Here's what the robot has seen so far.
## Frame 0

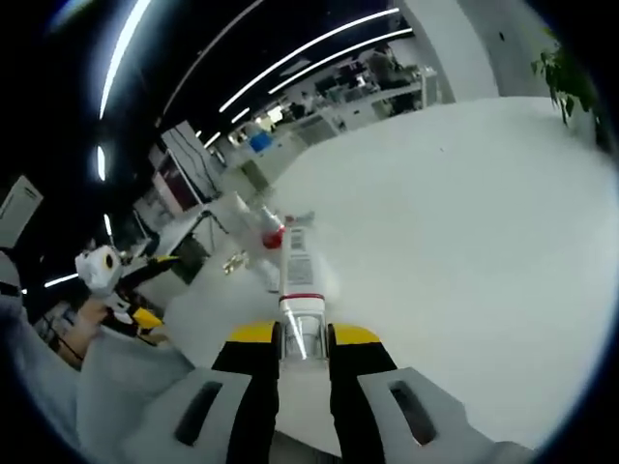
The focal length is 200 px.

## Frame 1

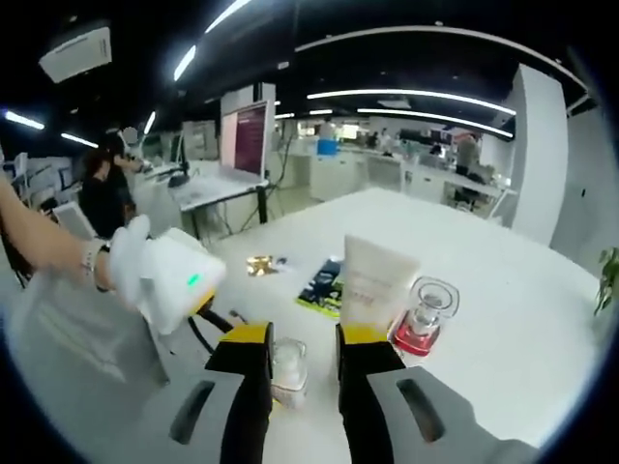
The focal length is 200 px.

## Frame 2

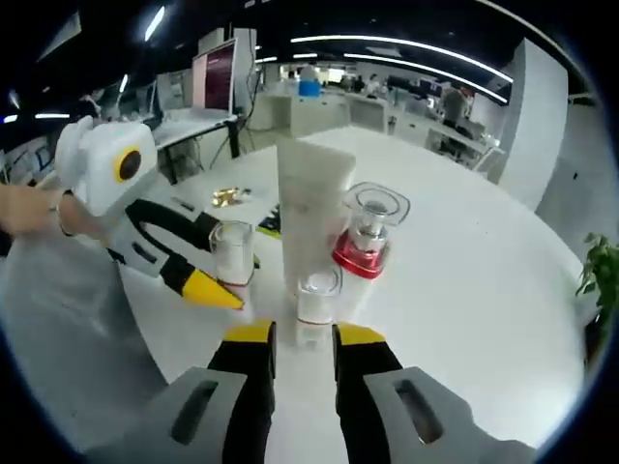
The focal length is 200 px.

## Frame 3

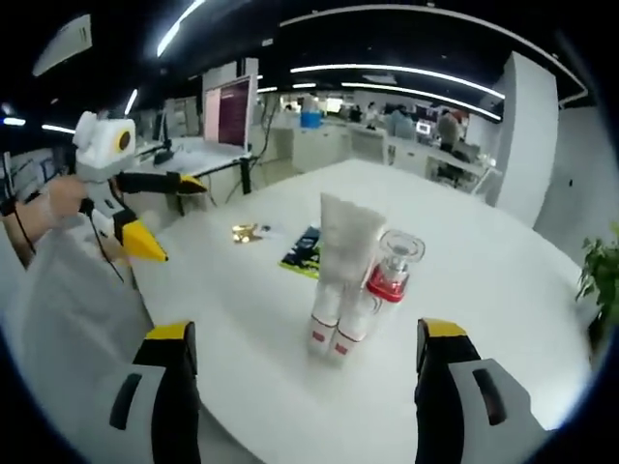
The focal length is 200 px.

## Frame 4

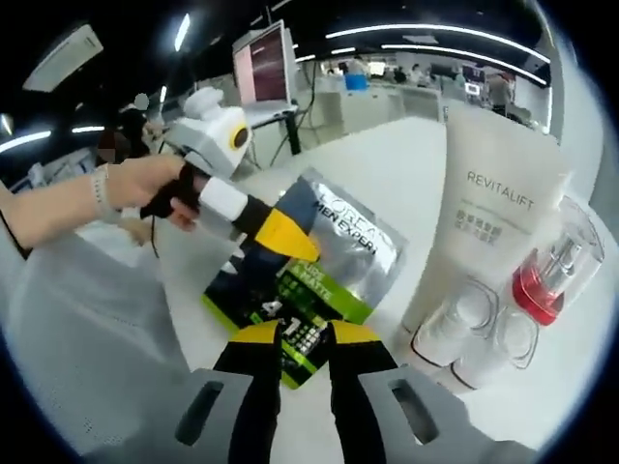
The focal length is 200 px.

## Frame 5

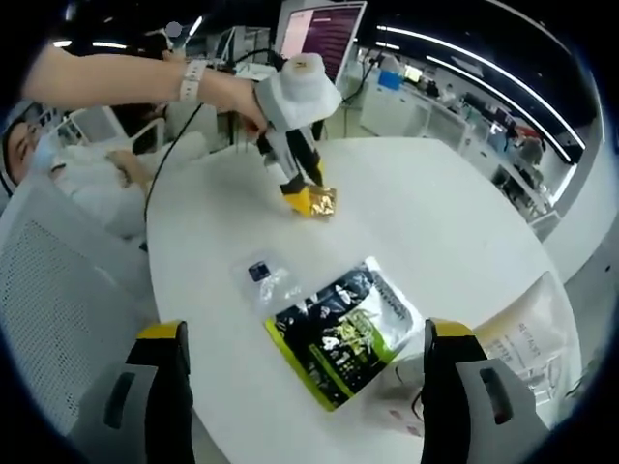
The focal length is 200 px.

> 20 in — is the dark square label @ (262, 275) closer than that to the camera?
yes
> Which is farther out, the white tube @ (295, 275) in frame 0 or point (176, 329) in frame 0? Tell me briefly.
It would be point (176, 329) in frame 0.
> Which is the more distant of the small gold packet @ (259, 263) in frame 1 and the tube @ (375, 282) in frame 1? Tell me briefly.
The small gold packet, by depth.
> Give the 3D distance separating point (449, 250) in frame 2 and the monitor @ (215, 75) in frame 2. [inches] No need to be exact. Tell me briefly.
They're about 30 in apart.
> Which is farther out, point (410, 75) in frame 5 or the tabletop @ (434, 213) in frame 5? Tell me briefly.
Looks like point (410, 75) in frame 5.
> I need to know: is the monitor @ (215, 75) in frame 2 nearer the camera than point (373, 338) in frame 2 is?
no
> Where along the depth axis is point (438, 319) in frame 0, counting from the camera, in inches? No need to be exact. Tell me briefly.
7 in.
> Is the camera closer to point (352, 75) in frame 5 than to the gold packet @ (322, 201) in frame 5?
no
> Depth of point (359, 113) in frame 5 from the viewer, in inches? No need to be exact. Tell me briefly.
Estimated at 112 in.
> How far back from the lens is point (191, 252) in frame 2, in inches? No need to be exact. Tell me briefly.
I'd estimate 11 in.
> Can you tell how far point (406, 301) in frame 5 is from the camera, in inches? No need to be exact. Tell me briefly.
9 in or so.
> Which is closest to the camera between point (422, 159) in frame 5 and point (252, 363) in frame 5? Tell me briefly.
Point (252, 363) in frame 5 is nearer the lens.
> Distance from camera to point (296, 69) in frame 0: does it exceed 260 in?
no
